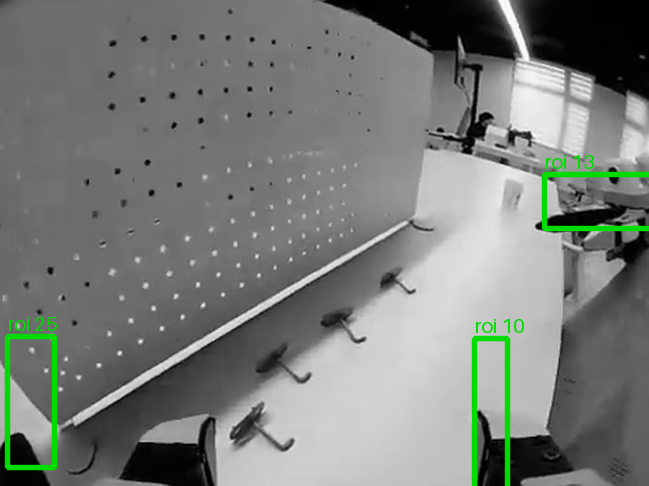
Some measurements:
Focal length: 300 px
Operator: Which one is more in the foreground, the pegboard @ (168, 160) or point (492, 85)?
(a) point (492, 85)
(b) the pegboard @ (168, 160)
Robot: (b) the pegboard @ (168, 160)
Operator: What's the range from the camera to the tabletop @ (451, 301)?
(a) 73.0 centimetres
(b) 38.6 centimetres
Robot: (b) 38.6 centimetres
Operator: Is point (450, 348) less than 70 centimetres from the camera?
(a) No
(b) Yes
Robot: (b) Yes
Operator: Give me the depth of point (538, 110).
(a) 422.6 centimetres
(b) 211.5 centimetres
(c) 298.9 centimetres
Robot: (a) 422.6 centimetres
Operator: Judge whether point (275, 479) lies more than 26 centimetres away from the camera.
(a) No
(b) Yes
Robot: (a) No
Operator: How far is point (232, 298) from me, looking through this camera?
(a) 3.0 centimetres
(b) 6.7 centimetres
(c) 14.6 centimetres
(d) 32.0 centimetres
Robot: (d) 32.0 centimetres
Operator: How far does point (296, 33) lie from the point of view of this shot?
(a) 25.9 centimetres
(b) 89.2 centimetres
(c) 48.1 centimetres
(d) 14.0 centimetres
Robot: (a) 25.9 centimetres
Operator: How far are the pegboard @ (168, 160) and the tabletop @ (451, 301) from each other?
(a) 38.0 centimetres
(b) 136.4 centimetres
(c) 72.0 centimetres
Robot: (a) 38.0 centimetres
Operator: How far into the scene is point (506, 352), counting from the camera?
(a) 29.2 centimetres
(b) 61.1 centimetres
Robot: (a) 29.2 centimetres
